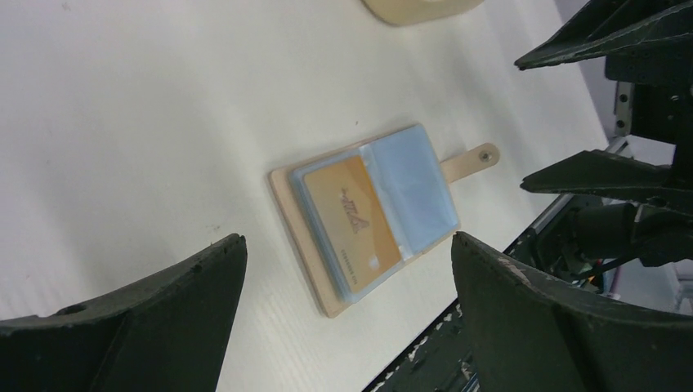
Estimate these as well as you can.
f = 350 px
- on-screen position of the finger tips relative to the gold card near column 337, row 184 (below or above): Below.
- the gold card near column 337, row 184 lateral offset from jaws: Left 0.7 cm.
